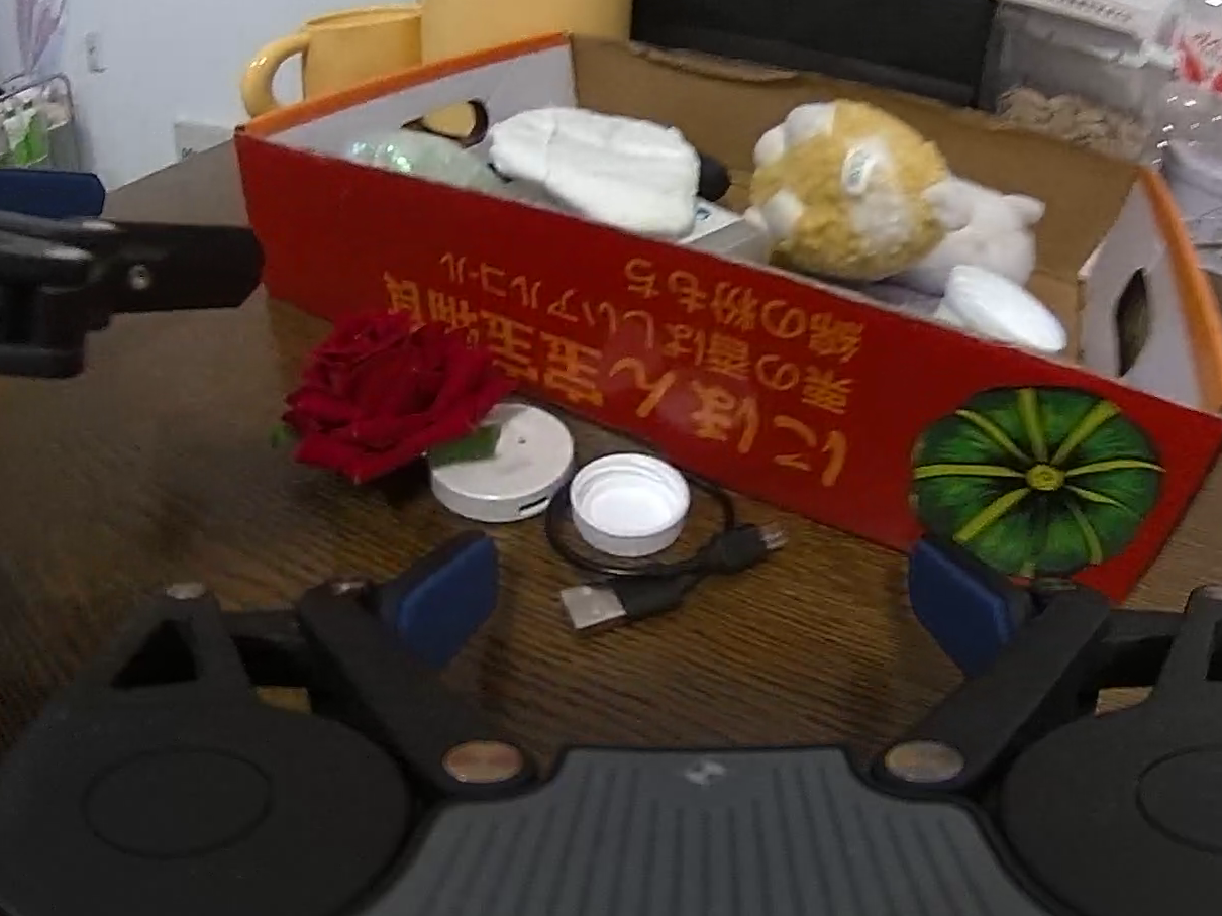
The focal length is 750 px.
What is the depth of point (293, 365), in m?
0.24
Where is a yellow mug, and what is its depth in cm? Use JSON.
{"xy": [343, 47], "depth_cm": 42.3}
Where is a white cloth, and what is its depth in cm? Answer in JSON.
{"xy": [630, 175], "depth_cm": 24.6}
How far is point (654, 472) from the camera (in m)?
0.20
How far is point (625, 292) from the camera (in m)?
0.18
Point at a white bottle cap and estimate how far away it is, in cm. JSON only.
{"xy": [630, 503], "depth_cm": 18.8}
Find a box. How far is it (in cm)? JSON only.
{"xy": [843, 408], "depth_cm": 17.4}
